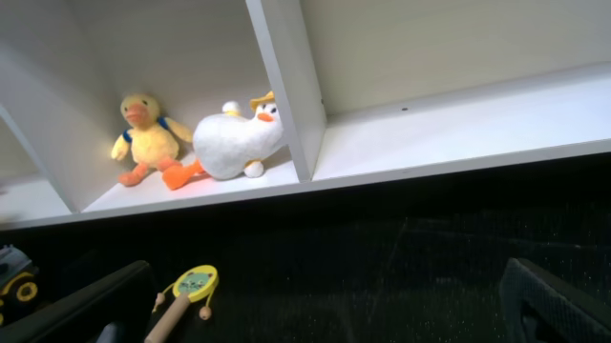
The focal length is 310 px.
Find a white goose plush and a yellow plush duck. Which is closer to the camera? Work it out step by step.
White goose plush: pixel (236, 141), depth ≈ 34.3 cm
Yellow plush duck: pixel (149, 137), depth ≈ 45.0 cm
Comparison: 34.3 < 45.0
Closer: white goose plush
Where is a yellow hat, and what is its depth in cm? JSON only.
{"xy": [265, 100], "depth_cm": 35.2}
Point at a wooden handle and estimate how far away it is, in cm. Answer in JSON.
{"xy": [170, 319], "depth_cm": 30.2}
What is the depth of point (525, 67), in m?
0.420
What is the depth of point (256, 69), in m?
0.442
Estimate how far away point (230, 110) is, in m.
0.372
